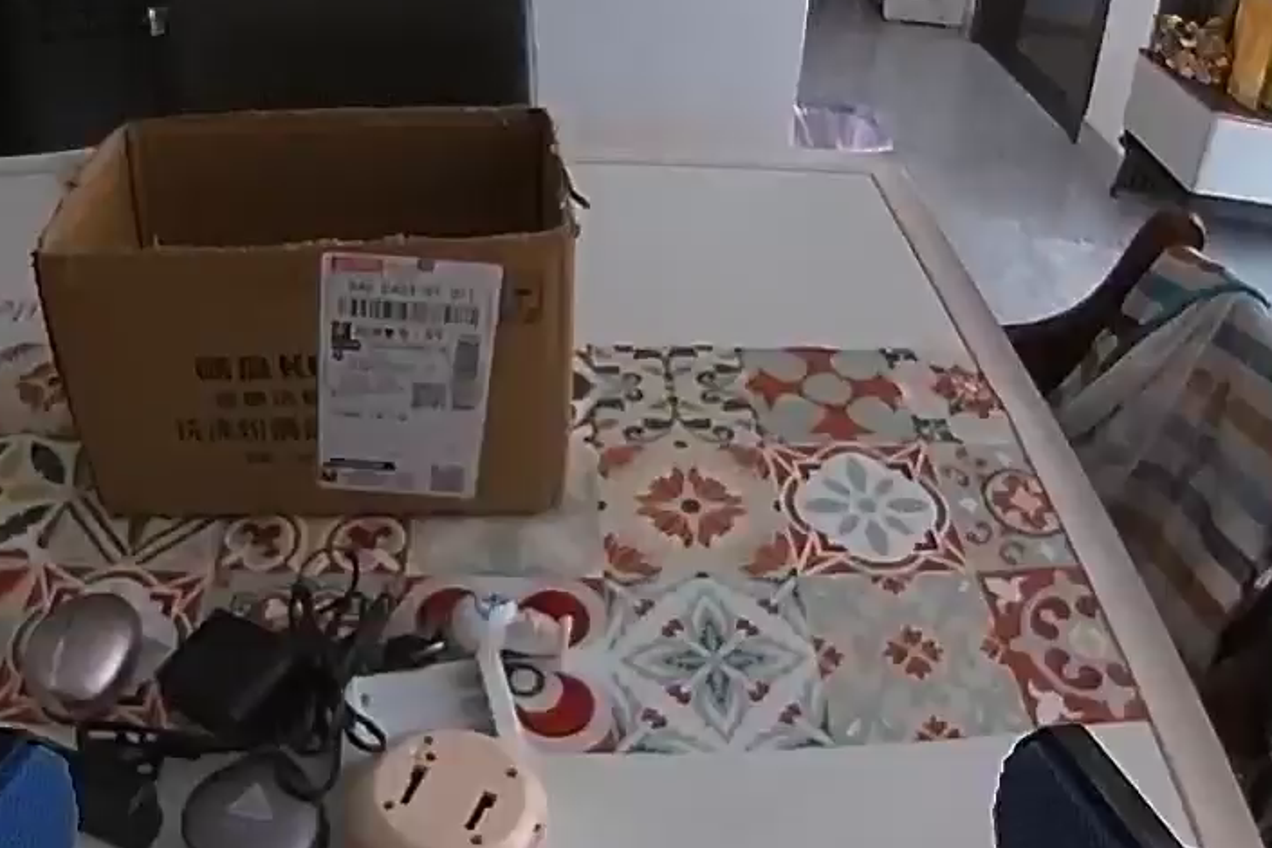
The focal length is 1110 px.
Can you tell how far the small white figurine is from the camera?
About 365 millimetres

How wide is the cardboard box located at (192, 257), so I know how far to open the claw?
About 226 millimetres

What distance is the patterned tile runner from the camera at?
About 520 millimetres

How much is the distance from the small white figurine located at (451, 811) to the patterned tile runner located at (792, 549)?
About 228 millimetres

